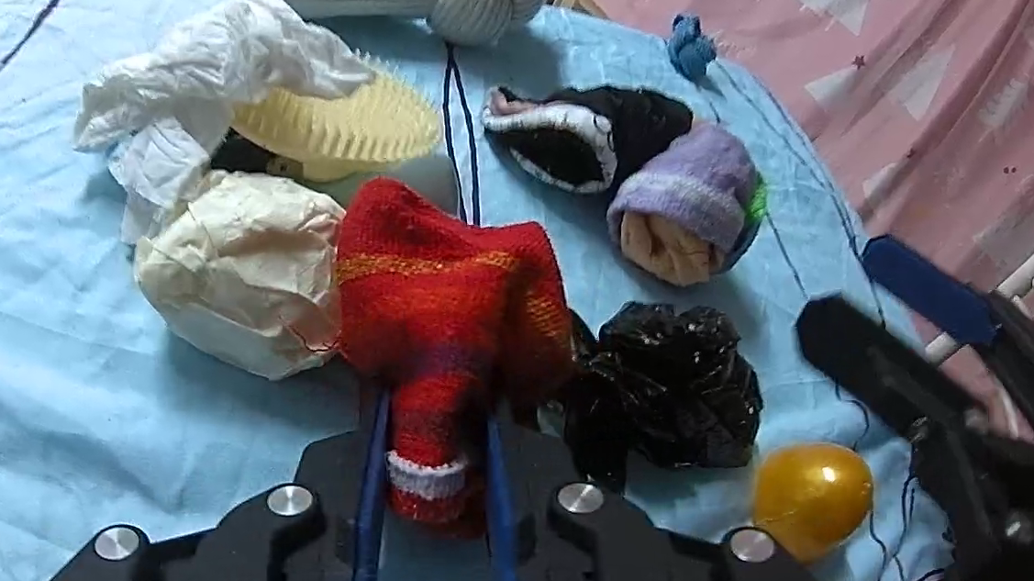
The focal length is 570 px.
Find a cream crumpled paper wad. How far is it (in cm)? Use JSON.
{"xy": [238, 273], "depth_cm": 11.7}
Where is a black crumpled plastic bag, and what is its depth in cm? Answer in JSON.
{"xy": [671, 391], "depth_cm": 13.1}
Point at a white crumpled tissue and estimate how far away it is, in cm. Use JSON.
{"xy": [210, 89], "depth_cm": 13.6}
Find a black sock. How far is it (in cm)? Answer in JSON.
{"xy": [587, 134], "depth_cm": 18.6}
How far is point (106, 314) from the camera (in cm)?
13.2
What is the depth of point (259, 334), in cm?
12.0
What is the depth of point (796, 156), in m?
0.304
